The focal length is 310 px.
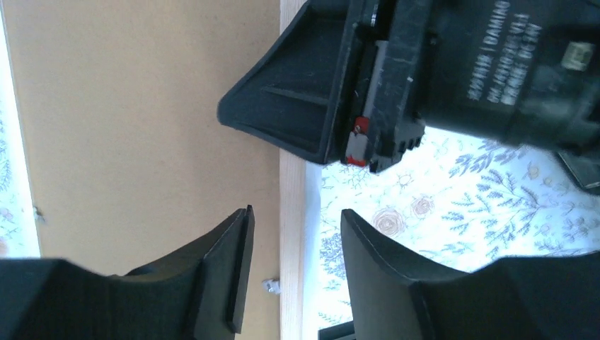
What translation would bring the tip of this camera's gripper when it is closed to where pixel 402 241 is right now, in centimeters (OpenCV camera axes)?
(11.7, 5.9, 19.6)

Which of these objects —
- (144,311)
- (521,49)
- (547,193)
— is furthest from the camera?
(547,193)

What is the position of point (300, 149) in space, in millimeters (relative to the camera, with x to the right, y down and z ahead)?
(0, -10, 131)

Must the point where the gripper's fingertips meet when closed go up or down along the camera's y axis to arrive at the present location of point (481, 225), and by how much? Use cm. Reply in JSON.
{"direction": "down", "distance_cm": 3.9}

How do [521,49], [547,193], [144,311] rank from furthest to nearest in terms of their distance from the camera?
[547,193]
[521,49]
[144,311]

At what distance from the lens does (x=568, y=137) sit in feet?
0.315

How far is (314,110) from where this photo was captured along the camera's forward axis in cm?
13.6

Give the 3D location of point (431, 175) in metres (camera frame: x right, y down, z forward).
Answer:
(0.140, 0.002, 0.325)

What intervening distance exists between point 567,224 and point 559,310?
40.4 cm

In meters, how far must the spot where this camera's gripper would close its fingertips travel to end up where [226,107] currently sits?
0.067

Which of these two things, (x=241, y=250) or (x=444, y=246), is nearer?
(x=241, y=250)

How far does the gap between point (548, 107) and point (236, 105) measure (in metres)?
0.130

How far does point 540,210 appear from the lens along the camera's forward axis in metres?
0.329

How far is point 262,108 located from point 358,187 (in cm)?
20.4

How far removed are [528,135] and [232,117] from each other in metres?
0.129

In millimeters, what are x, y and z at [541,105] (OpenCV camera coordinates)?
(75, -21, 93)

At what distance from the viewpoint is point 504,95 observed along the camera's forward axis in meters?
0.097

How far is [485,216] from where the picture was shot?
33.3cm

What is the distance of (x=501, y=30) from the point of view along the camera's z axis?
9.3 cm

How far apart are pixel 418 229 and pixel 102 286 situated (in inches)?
13.56

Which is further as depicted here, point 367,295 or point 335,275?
point 335,275

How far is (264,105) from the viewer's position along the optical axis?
150mm

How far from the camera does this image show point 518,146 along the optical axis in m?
0.109

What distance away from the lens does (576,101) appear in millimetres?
90

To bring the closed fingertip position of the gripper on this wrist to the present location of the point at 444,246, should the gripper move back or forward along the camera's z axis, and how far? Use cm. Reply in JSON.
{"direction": "forward", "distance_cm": 19.5}

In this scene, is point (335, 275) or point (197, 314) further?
point (335, 275)
